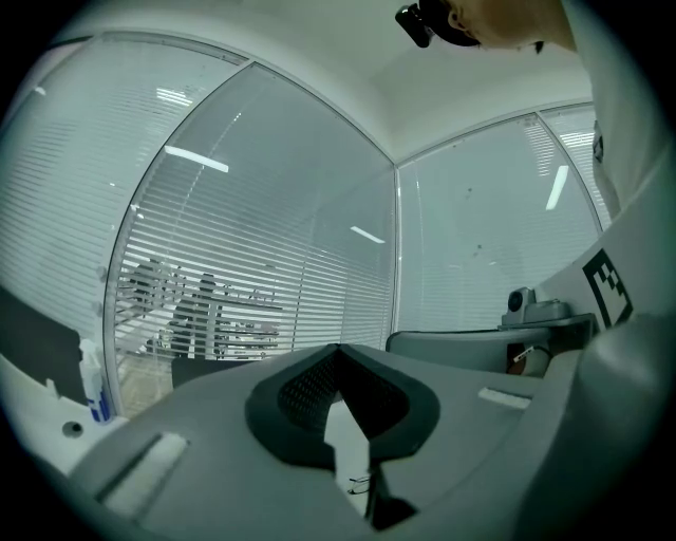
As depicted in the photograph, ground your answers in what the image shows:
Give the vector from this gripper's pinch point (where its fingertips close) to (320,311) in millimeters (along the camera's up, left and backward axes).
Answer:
(-122, 80, -515)

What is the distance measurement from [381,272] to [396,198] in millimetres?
614

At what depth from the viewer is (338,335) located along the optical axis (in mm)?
672

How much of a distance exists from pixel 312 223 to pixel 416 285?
0.70 m

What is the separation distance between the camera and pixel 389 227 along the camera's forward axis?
101.3 centimetres

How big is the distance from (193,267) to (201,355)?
0.25 m

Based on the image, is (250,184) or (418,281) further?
(418,281)

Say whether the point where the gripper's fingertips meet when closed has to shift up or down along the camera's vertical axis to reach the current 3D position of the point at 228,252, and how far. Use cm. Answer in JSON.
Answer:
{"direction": "up", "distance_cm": 10.1}

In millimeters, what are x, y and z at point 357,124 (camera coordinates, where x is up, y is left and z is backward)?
(1017, -135, -899)

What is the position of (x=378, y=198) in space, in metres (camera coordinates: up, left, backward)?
(0.451, -0.261, -0.969)

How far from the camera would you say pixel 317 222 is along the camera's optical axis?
64.9cm

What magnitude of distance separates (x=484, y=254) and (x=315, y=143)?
1.01 meters

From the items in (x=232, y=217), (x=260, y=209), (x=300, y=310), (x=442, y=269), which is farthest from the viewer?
(x=442, y=269)

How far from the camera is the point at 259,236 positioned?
0.49 meters

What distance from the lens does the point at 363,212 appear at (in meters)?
0.85

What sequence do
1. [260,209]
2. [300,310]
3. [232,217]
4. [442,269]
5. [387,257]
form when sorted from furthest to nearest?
[387,257] → [442,269] → [300,310] → [260,209] → [232,217]

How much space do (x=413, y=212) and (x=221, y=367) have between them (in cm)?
125.7

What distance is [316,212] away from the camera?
649 mm

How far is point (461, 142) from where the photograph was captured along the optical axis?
2.534ft

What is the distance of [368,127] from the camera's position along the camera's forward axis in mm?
1012

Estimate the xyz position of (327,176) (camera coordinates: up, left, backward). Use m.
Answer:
(0.438, 0.050, -0.707)

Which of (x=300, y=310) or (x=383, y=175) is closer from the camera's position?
(x=300, y=310)

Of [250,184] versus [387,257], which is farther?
[387,257]

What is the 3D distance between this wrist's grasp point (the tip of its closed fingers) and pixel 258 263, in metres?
0.47

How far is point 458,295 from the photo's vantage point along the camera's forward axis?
69.9 cm

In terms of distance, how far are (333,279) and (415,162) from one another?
1.16 m

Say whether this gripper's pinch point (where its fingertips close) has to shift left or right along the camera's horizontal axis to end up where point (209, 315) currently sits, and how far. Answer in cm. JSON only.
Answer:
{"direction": "left", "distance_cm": 37.8}
